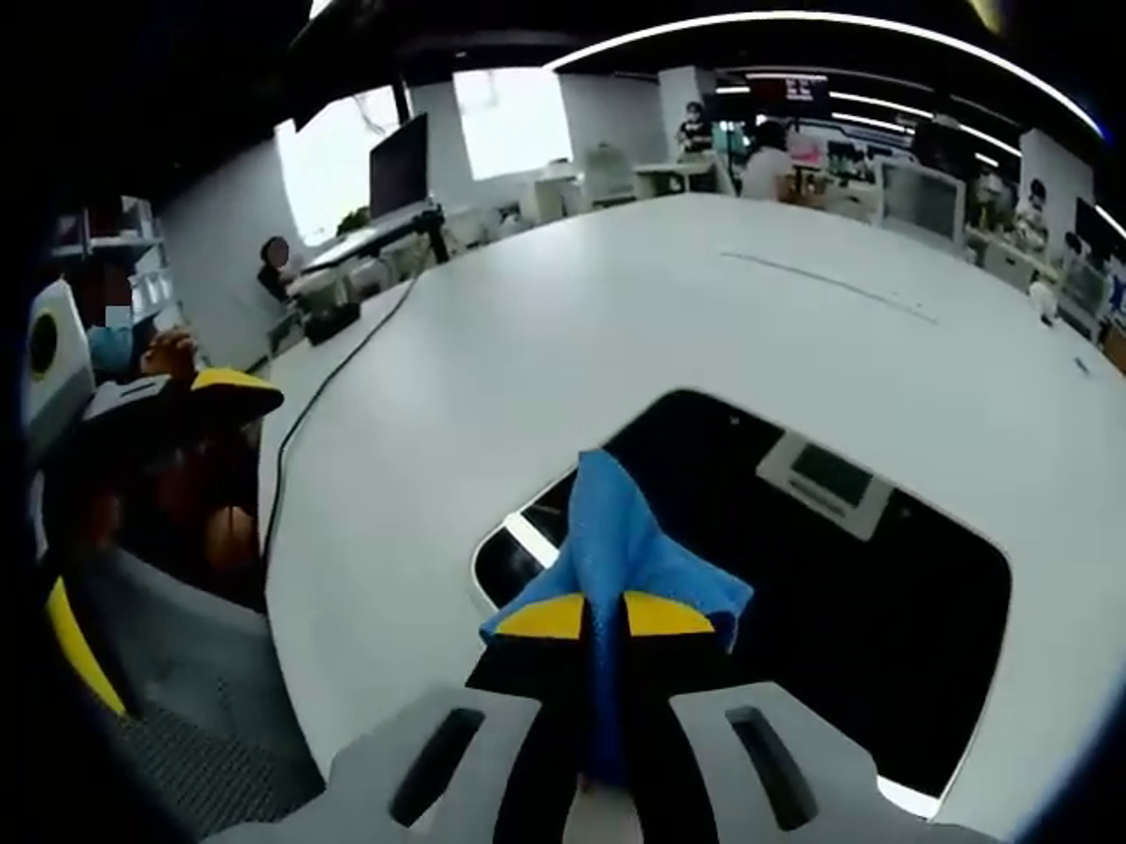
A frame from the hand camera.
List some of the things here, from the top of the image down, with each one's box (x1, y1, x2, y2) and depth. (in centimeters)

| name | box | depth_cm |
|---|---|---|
| black computer monitor | [369, 114, 428, 220] | 62.6 |
| office chair | [582, 142, 635, 209] | 294.8 |
| office chair | [266, 304, 303, 360] | 168.4 |

